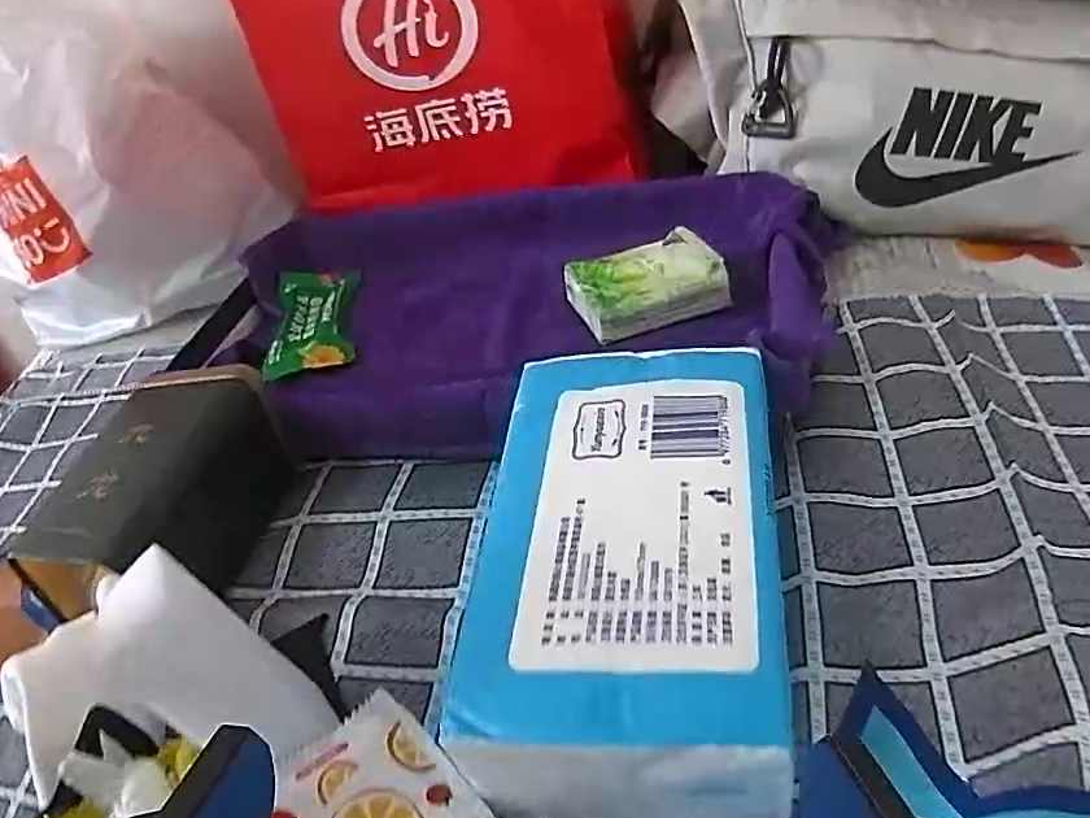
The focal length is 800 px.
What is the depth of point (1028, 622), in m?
0.228
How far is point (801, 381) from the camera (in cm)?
29.1
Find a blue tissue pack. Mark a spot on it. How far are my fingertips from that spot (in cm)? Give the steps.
Where the fingertips would meet: at (542, 747), depth ≈ 12.9 cm
Blue tissue pack: at (617, 683), depth ≈ 19.4 cm
Forward = object depth − fingertip depth = 19.4 − 12.9 = 6.5 cm
Right of the fingertips ≈ 1.9 cm
Down from the fingertips ≈ 0.2 cm
Total distance = √(forward² + right² + down²) = √(6.5² + 1.9² + 0.2²) = 6.8 cm
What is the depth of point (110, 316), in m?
0.510
